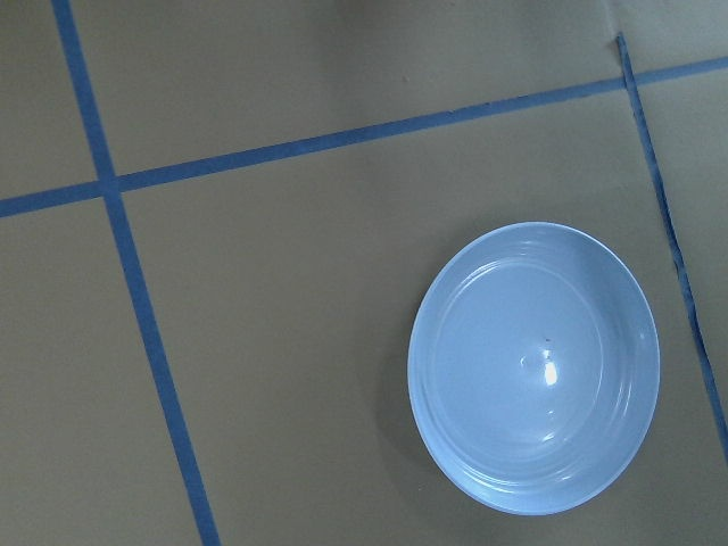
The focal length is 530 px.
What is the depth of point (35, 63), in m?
0.24
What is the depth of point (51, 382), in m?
0.24
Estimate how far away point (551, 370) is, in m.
0.32
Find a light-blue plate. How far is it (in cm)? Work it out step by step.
Location: (535, 364)
Edges: (534, 223), (534, 514)
Span in the image = 514 - 223 = 291 px
True span: about 16.7 cm
Depth = focal length * true span / span in the image = 530 * 16.7 / 291 = 30.4 cm
